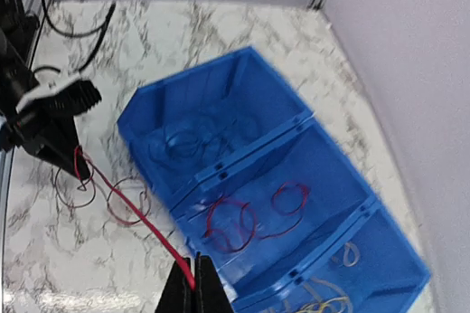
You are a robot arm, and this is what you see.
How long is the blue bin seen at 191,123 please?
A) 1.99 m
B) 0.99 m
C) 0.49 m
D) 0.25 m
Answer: D
